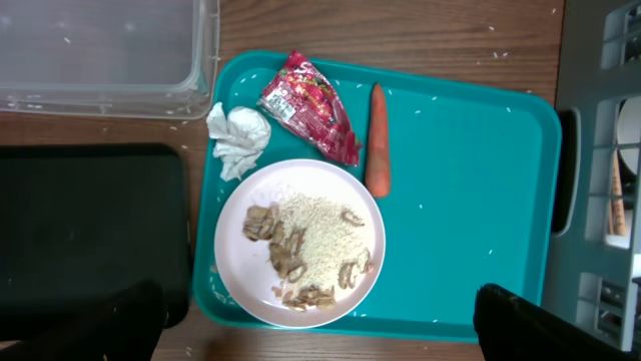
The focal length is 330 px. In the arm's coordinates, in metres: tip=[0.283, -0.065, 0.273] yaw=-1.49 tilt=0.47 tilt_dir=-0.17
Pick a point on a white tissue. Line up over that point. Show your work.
White tissue: at (241, 131)
Where the gripper would land: (289, 210)
Error right in the picture ≈ -0.052 m
Error up in the picture ≈ 0.082 m
Picture right, in the arm's axes = (cos(yaw), sin(yaw)) = (cos(-1.49), sin(-1.49)) = (0.081, -0.997)
Picture up, in the arm's axes = (-sin(yaw), cos(yaw)) = (0.997, 0.081)
Move = error right × picture right + error up × picture up = -0.052 × (0.081, -0.997) + 0.082 × (0.997, 0.081) = (0.078, 0.058) m
New position = tip + move = (0.283, -0.065) + (0.078, 0.058) = (0.361, -0.007) m
Length of the move = √(0.078² + 0.058²) = 0.097 m
Lined up before the move (within 0.02 m)? 0.097 ≥ 0.02, so no
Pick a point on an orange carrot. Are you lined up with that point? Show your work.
Orange carrot: at (377, 169)
Where the gripper would land: (289, 210)
Error right in the picture ≈ 0.093 m
Error up in the picture ≈ 0.047 m
Picture right, in the arm's axes = (cos(yaw), sin(yaw)) = (cos(-1.49), sin(-1.49)) = (0.081, -0.997)
Picture up, in the arm's axes = (-sin(yaw), cos(yaw)) = (0.997, 0.081)
Move = error right × picture right + error up × picture up = 0.093 × (0.081, -0.997) + 0.047 × (0.997, 0.081) = (0.054, -0.089) m
New position = tip + move = (0.283, -0.065) + (0.054, -0.089) = (0.337, -0.154) m
Length of the move = √(0.054² + (-0.089)²) = 0.104 m
Lined up (within 0.02 m)? 0.104 ≥ 0.02, so no
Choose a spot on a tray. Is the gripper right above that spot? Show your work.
Tray: at (475, 134)
Where the gripper would land: (289, 210)
Error right in the picture ≈ 0.223 m
Error up in the picture ≈ 0.092 m
Picture right, in the arm's axes = (cos(yaw), sin(yaw)) = (cos(-1.49), sin(-1.49)) = (0.081, -0.997)
Picture up, in the arm's axes = (-sin(yaw), cos(yaw)) = (0.997, 0.081)
Move = error right × picture right + error up × picture up = 0.223 × (0.081, -0.997) + 0.092 × (0.997, 0.081) = (0.110, -0.215) m
New position = tip + move = (0.283, -0.065) + (0.110, -0.215) = (0.393, -0.280) m
Length of the move = √(0.110² + (-0.215)²) = 0.242 m
Lined up (within 0.02 m)? 0.242 ≥ 0.02, so no
